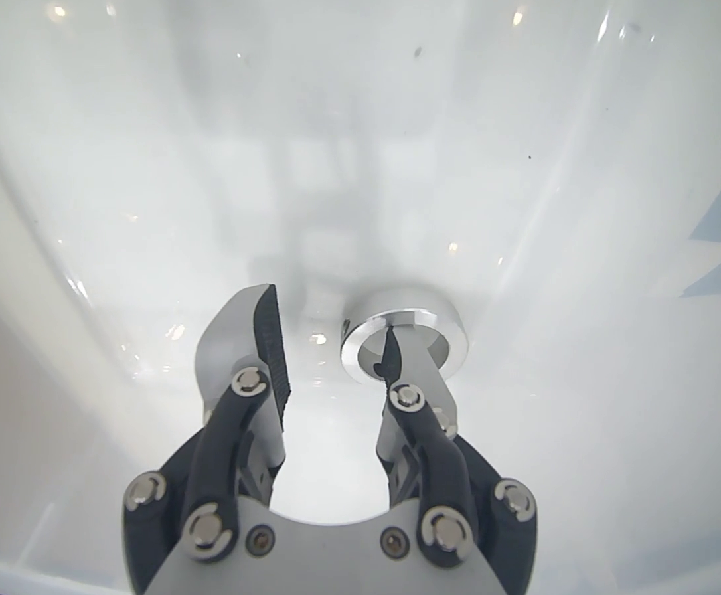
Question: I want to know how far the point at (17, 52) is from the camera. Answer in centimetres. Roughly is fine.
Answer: The camera is 7 cm from the point at (17, 52).

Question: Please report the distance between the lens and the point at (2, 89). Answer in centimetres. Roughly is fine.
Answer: About 8 cm from the camera.

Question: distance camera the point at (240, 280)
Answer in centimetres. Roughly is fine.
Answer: Depth: 12 cm.

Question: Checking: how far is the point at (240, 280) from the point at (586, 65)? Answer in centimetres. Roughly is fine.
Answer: Close to 12 cm.

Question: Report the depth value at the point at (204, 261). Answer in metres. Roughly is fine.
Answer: About 0.11 m from the camera.

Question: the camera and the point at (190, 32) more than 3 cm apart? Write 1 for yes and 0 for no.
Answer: 1

